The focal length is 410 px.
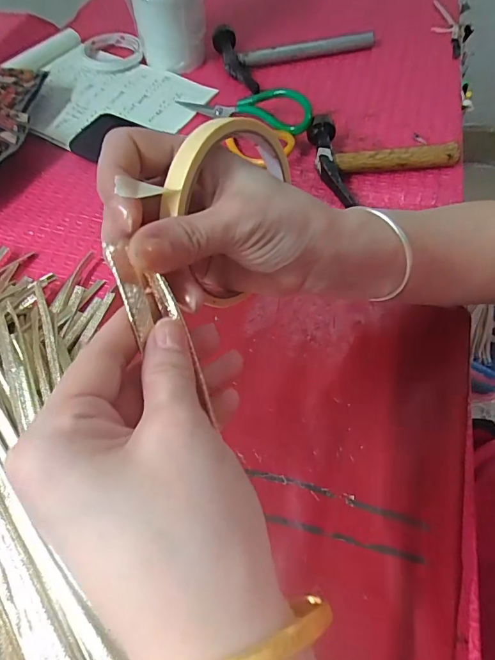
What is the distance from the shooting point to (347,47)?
58.8cm

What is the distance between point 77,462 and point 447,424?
0.28m

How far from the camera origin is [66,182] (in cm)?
49.4

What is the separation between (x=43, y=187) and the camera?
1.618 ft

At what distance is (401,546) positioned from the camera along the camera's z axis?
266 mm

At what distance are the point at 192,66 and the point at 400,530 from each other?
2.119ft

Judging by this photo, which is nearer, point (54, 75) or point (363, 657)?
point (363, 657)

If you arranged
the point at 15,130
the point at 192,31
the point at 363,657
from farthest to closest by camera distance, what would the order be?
the point at 192,31 → the point at 15,130 → the point at 363,657

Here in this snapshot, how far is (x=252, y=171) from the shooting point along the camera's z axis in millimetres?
178

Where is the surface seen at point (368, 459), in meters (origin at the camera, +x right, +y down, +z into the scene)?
(0.087, 0.094, 0.296)

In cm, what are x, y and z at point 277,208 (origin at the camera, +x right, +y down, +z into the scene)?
(1.2, -5.1, 17.2)

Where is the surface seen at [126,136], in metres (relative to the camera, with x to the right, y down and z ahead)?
(-0.047, -0.075, 0.159)

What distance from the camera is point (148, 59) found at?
0.60 metres

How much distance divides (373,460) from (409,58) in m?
0.59

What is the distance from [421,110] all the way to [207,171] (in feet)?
1.80

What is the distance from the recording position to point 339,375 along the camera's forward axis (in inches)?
12.97

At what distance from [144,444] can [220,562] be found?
0.03 metres

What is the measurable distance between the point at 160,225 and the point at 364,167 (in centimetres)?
37.7

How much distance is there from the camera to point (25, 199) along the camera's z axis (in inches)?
19.04

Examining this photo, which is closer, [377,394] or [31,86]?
[377,394]

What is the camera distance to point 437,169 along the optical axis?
466 millimetres

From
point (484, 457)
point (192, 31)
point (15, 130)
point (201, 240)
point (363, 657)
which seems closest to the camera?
point (201, 240)

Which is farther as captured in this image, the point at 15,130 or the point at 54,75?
the point at 54,75
